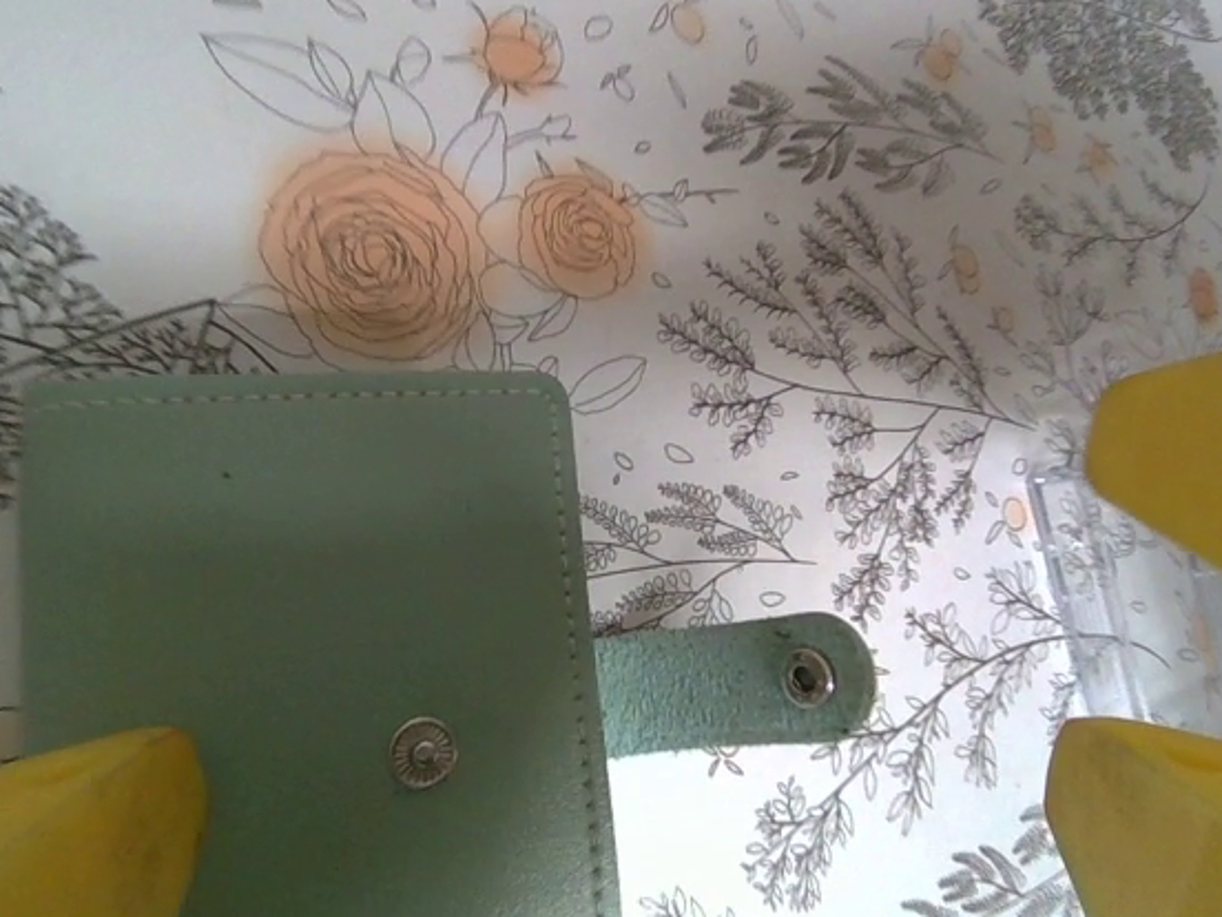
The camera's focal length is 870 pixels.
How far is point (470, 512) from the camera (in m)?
0.126
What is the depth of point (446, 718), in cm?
11.8
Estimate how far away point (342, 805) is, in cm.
11.1
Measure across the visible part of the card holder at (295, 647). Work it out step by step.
Physical size ~ 12.1 cm
Edge pixels: (23, 673), (868, 673)
Size in the image = 868 - 23 = 845 px
